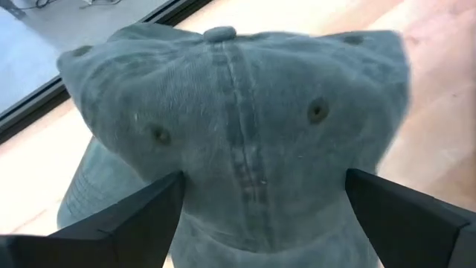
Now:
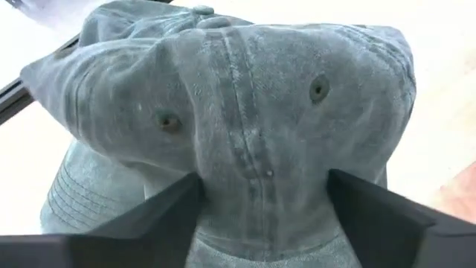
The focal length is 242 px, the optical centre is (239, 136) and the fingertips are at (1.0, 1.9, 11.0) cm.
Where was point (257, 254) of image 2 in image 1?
[258, 244]
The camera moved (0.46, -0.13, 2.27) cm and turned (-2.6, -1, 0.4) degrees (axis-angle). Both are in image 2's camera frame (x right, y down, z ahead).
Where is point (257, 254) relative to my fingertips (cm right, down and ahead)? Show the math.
Match in image 1: (258, 244)
Lens distortion: small
Corrected for the turn = (258, 244) rotated by (2.6, 1, -0.4) degrees = (263, 231)
Shift in y = 231 - 254 = -23 px
Pixels from centre = 231 - 136 = 95 px
Depth = (focal length * move down - pixels from centre * move ahead) / shift = (242 * (-0.13) - 95 * 2.27) / (-23) = (-31.46 - 215.65) / (-23) = -247.11 / (-23) = 10.7 cm
Right of the camera = (x - centre x) * depth / focal length = (257 - 239) * 10.7 / 242 = 0.8 cm
Down from the camera = (y - centre y) * depth / focal length = (254 - 136) * 10.7 / 242 = 5.2 cm
From the fingertips = (right, down, depth) - fingertips = (0.8, 5.2, 10.7) - (1.0, 1.9, 11.0) = (-0.2, 3.3, -0.3) cm
Between the fingers? no
